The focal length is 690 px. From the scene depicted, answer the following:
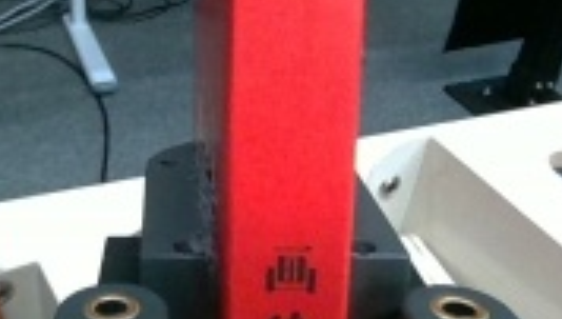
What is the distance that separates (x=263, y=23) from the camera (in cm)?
6.3

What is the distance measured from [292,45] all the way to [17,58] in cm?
200.3

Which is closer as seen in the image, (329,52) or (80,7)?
(329,52)

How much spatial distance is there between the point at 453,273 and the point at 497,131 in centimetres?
36.6

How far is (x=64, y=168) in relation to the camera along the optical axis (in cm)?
153.0

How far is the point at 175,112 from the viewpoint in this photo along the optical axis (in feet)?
5.79

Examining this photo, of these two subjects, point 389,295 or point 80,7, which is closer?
point 389,295

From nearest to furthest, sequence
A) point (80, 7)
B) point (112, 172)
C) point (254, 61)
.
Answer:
1. point (254, 61)
2. point (112, 172)
3. point (80, 7)

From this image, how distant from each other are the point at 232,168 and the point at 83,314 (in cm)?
2.2

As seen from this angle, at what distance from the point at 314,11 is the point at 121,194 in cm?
42.6

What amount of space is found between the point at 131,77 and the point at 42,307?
1.73 meters

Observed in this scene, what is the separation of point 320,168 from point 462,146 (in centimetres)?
53.4

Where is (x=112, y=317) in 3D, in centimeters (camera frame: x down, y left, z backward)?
(1.7, 1.8, -7.1)

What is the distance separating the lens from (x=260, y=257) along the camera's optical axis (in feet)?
0.22

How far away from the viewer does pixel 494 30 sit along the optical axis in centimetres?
180.7

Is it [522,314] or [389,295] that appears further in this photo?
[522,314]

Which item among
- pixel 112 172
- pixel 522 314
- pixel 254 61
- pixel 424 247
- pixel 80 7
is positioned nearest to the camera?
pixel 254 61

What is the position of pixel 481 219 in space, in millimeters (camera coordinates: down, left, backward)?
(21, -69, -252)

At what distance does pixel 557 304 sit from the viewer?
231mm

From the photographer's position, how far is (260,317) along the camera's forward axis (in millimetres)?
69

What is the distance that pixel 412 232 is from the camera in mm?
284

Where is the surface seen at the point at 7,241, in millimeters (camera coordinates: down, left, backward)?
(53, 175, -419)

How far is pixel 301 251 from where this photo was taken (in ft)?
0.22
